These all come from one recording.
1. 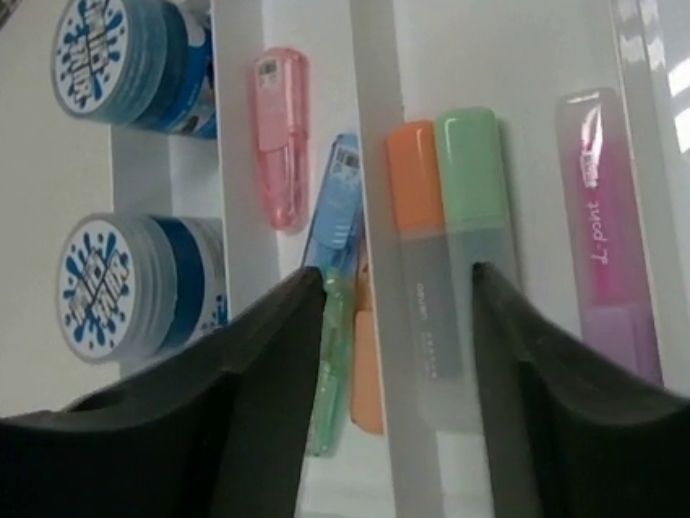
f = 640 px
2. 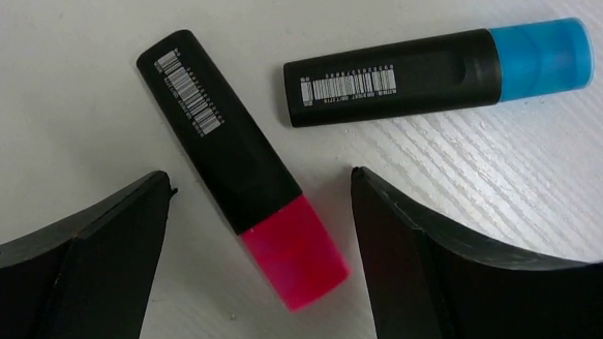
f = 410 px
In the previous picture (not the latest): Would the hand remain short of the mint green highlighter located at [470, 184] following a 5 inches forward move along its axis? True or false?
false
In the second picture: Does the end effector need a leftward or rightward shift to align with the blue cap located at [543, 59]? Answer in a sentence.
Compared with the jaws, the blue cap located at [543, 59] is off to the right.
